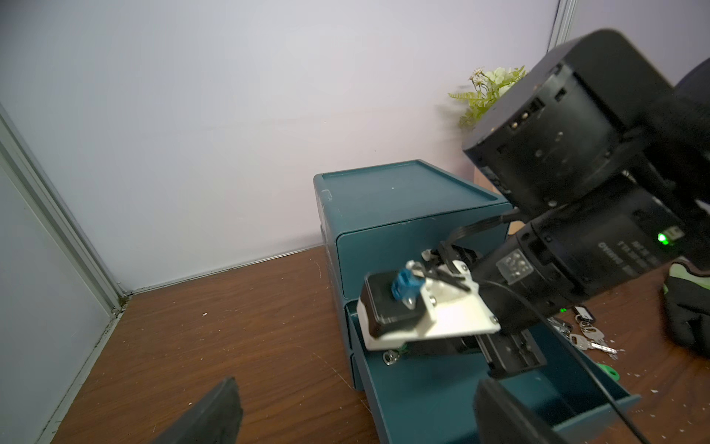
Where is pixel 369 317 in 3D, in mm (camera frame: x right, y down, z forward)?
(8, 40, 141)

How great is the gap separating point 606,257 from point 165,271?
2.408ft

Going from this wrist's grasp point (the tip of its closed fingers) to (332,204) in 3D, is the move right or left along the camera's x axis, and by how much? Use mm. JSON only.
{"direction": "left", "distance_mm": 26}

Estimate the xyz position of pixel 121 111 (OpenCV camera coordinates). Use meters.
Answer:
(-0.414, -0.216, 0.439)

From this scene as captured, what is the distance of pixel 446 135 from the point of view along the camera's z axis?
0.683 m

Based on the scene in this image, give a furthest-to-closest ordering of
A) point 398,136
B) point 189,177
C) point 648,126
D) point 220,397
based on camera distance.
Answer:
1. point 398,136
2. point 189,177
3. point 648,126
4. point 220,397

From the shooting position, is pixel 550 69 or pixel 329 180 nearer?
pixel 550 69

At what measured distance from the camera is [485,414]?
0.272ft

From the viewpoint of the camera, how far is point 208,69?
451mm

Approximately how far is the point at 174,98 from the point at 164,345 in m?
0.411

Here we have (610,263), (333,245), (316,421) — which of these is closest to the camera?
(610,263)

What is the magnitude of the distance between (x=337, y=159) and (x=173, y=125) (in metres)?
0.331

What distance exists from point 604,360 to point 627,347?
0.164 ft

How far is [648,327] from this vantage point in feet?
1.240

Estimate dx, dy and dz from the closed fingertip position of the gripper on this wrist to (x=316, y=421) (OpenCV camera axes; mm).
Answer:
(-48, 155, 208)

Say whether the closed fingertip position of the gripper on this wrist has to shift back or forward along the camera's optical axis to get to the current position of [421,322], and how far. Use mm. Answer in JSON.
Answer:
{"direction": "forward", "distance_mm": 46}

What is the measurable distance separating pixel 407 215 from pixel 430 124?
514 millimetres

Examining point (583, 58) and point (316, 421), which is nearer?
point (583, 58)

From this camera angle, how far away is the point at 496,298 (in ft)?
0.547

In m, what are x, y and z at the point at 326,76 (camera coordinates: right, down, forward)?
(-0.062, -0.325, 0.522)

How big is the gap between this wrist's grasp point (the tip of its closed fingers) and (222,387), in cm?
4.7

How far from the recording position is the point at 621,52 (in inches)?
3.95

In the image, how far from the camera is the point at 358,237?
0.226 meters

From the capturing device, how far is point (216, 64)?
45.2 cm

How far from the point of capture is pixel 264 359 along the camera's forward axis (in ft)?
1.248
